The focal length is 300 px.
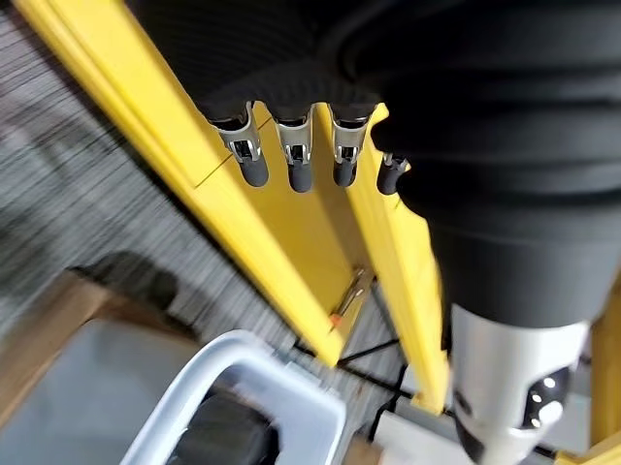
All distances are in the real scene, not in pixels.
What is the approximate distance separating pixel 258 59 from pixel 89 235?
2.087 feet

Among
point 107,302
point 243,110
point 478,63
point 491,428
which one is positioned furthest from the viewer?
point 107,302

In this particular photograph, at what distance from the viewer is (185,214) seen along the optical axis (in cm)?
69.8

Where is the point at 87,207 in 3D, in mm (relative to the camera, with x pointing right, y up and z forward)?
(-414, 76, 550)

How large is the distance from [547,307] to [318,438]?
597mm

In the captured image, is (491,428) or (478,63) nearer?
(478,63)

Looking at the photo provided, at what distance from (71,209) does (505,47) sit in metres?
0.669

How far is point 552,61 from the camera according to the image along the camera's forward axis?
40 millimetres

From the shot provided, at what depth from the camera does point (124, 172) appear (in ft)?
1.923

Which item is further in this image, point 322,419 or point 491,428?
point 322,419

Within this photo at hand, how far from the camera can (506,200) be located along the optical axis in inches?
1.99

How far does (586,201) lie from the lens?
48 millimetres

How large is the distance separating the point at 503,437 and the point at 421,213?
56 millimetres

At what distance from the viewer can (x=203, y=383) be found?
0.272 metres

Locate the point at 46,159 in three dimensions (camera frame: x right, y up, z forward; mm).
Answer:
(-443, 149, 496)

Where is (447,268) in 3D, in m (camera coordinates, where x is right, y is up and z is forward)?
(0.028, -0.004, 0.065)

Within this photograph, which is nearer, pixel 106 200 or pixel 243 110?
pixel 243 110

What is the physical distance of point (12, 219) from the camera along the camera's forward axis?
471mm

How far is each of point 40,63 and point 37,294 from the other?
375 mm

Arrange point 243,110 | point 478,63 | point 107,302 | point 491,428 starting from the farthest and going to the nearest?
1. point 107,302
2. point 243,110
3. point 491,428
4. point 478,63

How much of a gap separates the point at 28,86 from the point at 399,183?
659 mm

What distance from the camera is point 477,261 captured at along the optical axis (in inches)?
2.29

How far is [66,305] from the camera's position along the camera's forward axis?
46.9 cm
